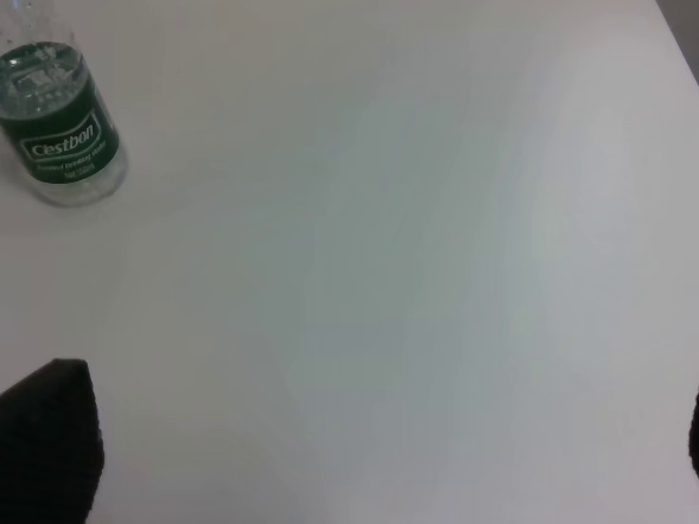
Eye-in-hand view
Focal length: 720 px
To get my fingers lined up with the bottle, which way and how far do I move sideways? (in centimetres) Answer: 12.4 cm to the left
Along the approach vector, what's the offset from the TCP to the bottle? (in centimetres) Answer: 18.5 cm
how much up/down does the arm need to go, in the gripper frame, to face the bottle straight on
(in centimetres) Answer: 0.6 cm up
